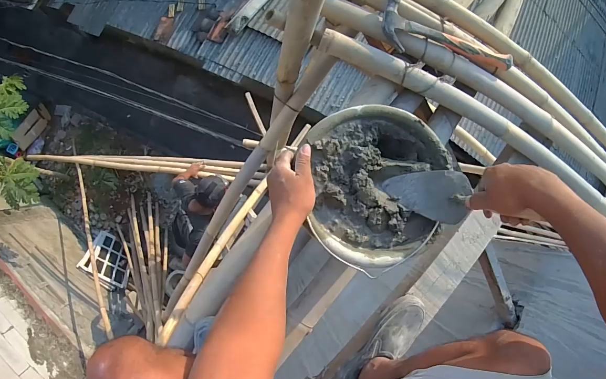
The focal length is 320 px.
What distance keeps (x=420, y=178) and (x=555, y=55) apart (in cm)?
646.2

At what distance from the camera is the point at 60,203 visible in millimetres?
5019

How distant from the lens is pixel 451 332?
0.982 m

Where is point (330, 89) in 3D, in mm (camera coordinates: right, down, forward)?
(316, -1218, 3805)

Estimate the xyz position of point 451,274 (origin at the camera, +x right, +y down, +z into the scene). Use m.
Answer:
(0.358, 0.202, 0.701)

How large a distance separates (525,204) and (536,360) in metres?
0.186

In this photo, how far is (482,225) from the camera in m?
0.713

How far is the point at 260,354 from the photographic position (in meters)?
0.291

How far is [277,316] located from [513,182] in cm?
31.6

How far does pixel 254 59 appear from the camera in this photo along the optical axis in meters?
3.642

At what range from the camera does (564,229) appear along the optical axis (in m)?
0.261

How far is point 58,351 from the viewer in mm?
2192

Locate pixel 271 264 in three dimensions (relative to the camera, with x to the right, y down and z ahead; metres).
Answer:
(-0.039, 0.088, 0.376)

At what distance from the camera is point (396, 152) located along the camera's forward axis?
1.813ft

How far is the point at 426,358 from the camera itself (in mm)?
389

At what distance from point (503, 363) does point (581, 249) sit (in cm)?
15.3
